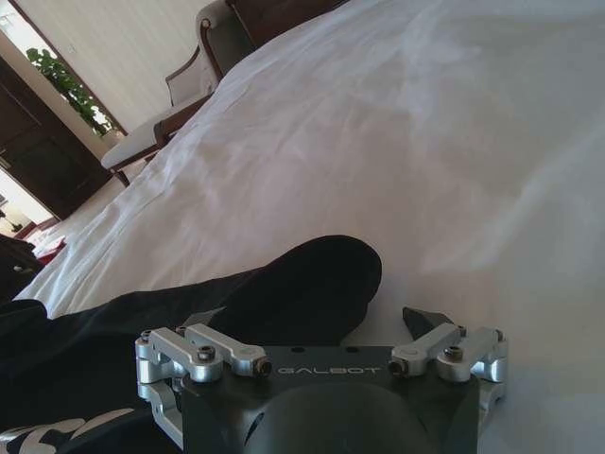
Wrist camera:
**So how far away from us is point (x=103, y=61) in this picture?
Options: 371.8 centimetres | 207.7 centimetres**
371.8 centimetres

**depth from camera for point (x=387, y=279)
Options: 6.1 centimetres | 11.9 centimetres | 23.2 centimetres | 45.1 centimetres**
23.2 centimetres

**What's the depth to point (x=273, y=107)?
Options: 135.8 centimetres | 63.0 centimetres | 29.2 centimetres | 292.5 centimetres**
63.0 centimetres

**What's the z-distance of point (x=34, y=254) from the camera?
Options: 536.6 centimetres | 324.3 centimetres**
324.3 centimetres

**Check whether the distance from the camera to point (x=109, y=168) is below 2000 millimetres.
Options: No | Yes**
No

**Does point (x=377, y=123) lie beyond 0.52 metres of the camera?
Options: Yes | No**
No

